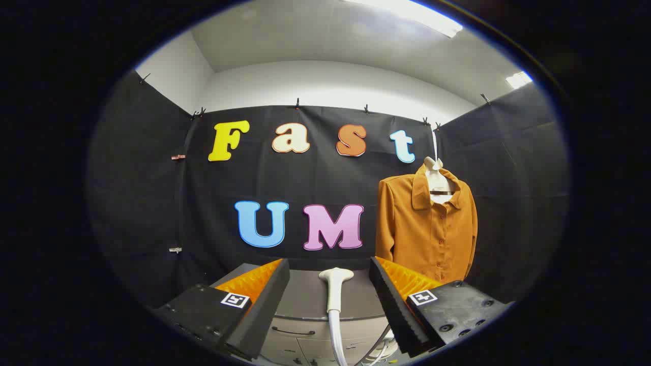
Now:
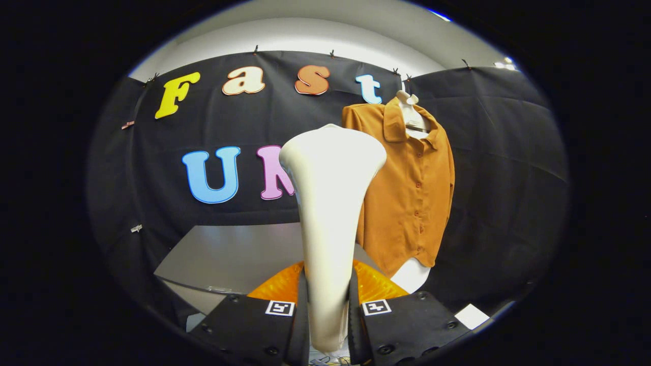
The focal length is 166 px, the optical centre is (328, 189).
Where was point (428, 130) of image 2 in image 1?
[452, 191]
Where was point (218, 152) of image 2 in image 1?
[269, 205]
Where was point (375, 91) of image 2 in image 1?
[408, 147]
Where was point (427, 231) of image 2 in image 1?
[449, 277]
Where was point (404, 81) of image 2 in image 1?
[434, 131]
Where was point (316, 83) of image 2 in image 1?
[355, 144]
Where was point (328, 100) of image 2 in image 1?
[366, 161]
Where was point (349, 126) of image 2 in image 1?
[383, 199]
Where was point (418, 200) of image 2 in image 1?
[440, 253]
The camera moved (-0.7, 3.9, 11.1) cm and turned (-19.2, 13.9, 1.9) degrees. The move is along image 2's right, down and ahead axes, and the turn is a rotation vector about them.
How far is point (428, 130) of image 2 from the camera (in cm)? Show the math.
Match in image 1: (452, 191)
Lens distortion: too large to triangulate
Estimated depth ≈ 44.8 cm
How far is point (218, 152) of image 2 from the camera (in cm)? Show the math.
Match in image 1: (269, 205)
Lens distortion: too large to triangulate
Estimated depth ≈ 68.7 cm
